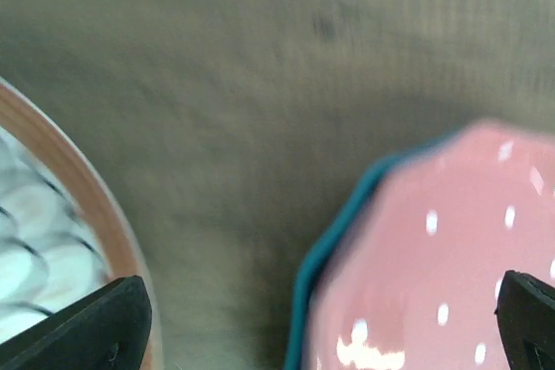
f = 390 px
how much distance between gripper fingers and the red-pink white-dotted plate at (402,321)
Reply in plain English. The distance separating the red-pink white-dotted plate at (402,321) from the fingertips is 10.3 centimeters.
